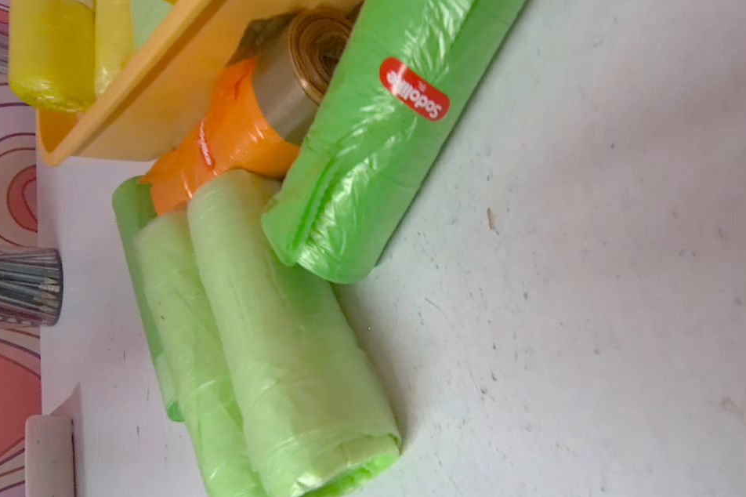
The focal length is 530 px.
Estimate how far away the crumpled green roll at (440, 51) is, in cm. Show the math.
Real span ≈ 4.4 cm
Endpoints: (362, 12), (484, 73)
Span in pixels = √((484 − 362)² + (73 − 12)²) = 136 px
Depth = focal length × real span / span in pixels = 530 × 4.4 / 136 = 17.1 cm
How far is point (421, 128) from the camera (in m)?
0.177
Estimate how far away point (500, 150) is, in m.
0.185
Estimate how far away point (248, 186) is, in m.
0.241
